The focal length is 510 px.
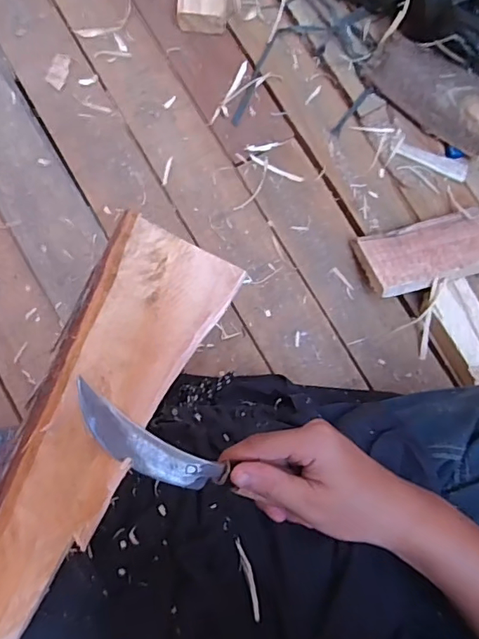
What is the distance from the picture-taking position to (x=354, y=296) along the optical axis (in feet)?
2.007

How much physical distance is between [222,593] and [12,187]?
0.510 meters

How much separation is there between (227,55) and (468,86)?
292 mm

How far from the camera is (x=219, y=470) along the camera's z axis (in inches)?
12.83

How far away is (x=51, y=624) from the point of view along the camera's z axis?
1.037 ft

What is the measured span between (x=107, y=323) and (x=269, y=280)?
31.5 centimetres

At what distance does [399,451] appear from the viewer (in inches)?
16.07

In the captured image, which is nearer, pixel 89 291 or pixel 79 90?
pixel 89 291

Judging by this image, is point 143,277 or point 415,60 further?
point 415,60

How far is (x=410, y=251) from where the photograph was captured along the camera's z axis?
58.6cm

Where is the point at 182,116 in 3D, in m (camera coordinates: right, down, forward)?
(-0.072, -0.248, 0.643)

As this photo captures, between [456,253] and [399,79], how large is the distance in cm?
22.6

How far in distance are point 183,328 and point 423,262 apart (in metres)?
0.362

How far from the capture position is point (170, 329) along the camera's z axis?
1.016ft

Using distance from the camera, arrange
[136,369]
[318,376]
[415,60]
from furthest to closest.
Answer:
1. [415,60]
2. [318,376]
3. [136,369]

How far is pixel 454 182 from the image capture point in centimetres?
64.6

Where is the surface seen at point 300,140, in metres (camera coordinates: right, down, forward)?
(0.073, -0.218, 0.645)

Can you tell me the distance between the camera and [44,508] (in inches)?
11.80

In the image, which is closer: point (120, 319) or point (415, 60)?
point (120, 319)

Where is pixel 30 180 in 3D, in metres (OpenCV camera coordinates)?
(-0.251, -0.166, 0.611)

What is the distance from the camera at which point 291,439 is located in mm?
330

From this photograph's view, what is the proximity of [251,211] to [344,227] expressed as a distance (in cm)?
11.3

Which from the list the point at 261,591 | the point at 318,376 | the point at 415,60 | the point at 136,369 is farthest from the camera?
the point at 415,60
